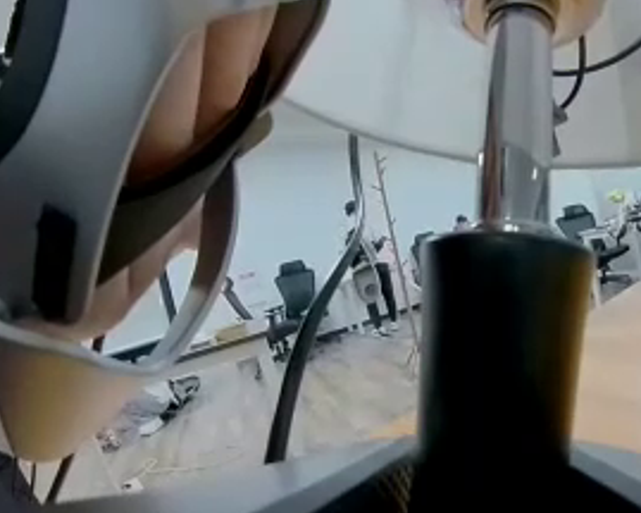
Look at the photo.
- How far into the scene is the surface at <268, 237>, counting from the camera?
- around 4492 mm
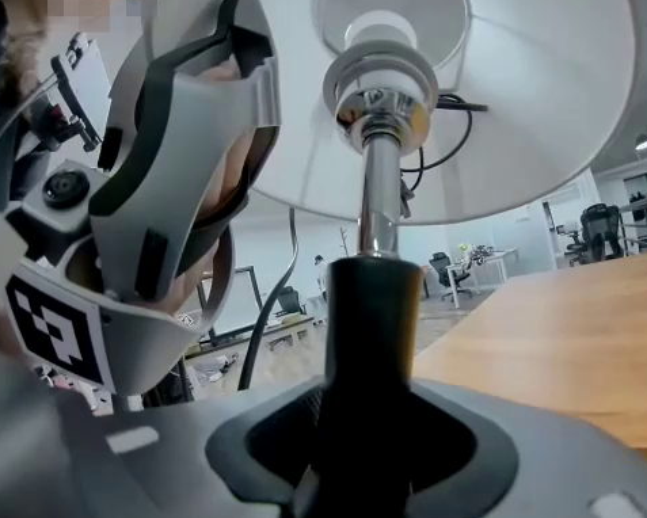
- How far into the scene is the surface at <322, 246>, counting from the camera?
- around 4484 mm
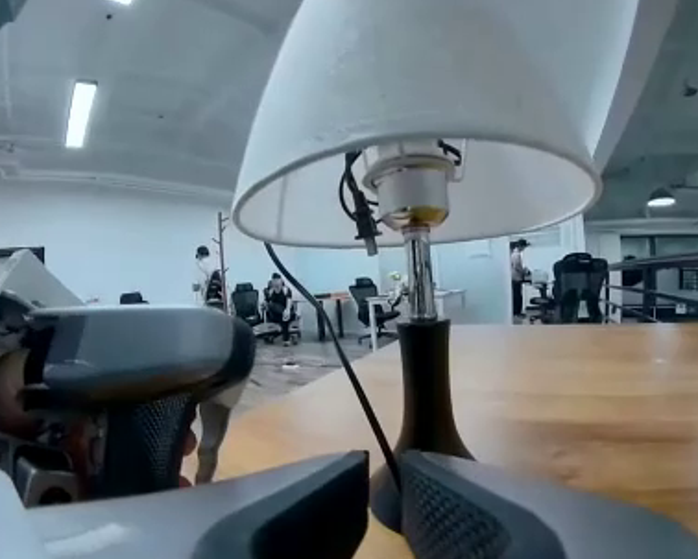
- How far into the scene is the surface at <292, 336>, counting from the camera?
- around 4580 mm
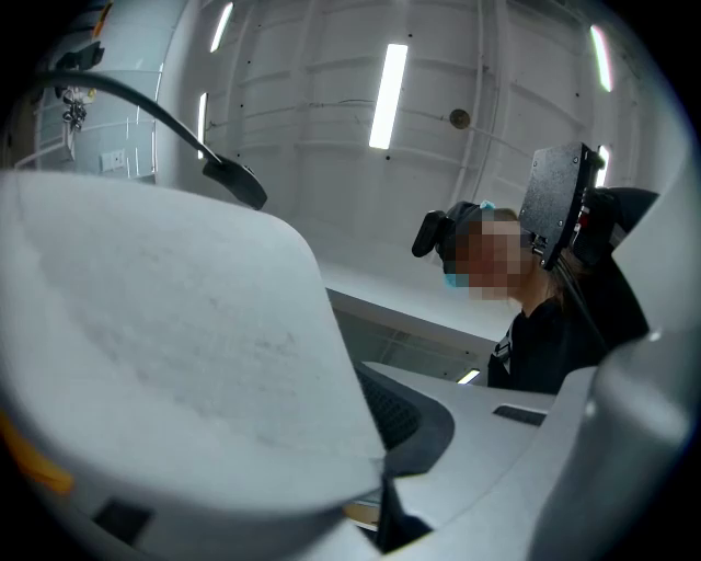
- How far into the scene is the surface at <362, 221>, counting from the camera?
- around 2362 mm
